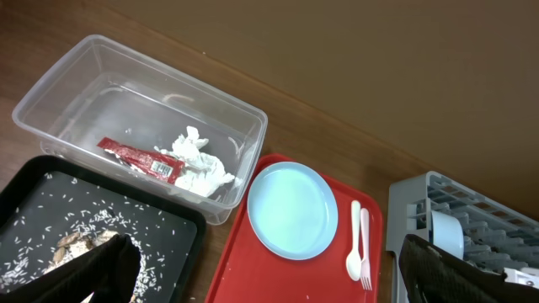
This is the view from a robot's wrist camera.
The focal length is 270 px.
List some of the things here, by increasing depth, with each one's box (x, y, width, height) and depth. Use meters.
- black tray: [0, 156, 205, 146]; 0.404 m
- red wrapper: [98, 137, 86, 47]; 0.445 m
- red tray: [205, 154, 178, 149]; 0.456 m
- crumpled white tissue: [154, 126, 81, 71]; 0.476 m
- white cup: [431, 210, 33, 49]; 0.484 m
- clear plastic bin: [13, 35, 254, 190]; 0.499 m
- white plastic spoon: [346, 200, 15, 81]; 0.520 m
- light blue plate: [248, 162, 90, 98]; 0.528 m
- white plastic fork: [360, 208, 12, 82]; 0.572 m
- gray dish rack: [386, 172, 153, 131]; 0.648 m

